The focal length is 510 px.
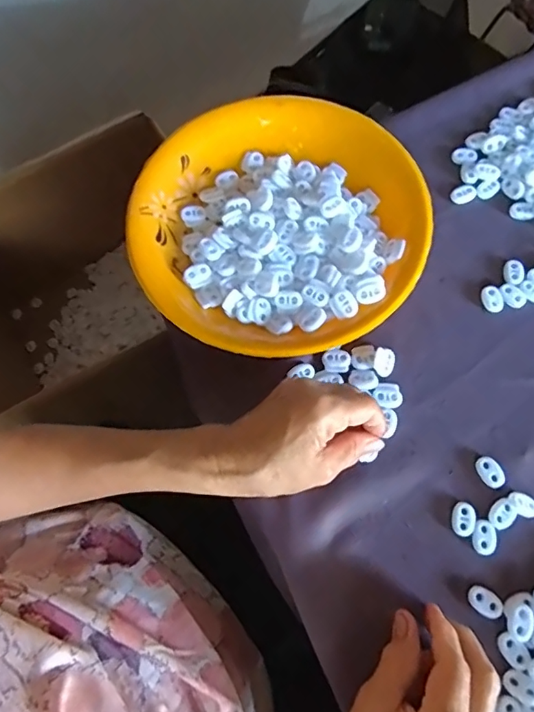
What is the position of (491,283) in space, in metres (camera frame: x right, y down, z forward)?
(0.188, -0.061, 0.429)

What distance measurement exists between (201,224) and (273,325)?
12.2 cm

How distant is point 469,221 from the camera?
0.450 meters

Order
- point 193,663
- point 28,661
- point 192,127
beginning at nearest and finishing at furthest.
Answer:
point 28,661 < point 193,663 < point 192,127

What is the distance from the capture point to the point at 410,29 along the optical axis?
2.340 feet

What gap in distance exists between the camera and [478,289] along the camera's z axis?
0.429 m

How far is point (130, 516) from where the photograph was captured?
0.406 meters

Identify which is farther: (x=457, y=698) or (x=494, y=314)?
(x=494, y=314)

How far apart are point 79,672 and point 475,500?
275 millimetres

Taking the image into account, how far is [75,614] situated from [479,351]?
0.343 meters

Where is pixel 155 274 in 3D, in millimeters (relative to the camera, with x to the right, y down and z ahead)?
(-89, -65, 408)

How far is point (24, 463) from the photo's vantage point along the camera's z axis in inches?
12.96

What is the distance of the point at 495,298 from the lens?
0.422m

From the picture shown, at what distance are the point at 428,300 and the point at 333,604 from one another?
0.246 metres

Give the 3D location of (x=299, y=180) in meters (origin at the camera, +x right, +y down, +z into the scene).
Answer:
(0.029, -0.157, 0.453)

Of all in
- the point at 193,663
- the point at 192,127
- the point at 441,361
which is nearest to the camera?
the point at 193,663

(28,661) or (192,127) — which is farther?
(192,127)

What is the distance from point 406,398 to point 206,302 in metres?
0.175

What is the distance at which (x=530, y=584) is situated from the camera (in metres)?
0.353

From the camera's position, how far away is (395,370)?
407 millimetres

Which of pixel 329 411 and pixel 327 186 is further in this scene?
pixel 327 186

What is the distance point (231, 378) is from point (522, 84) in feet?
1.351

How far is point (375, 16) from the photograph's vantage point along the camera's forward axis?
28.62 inches
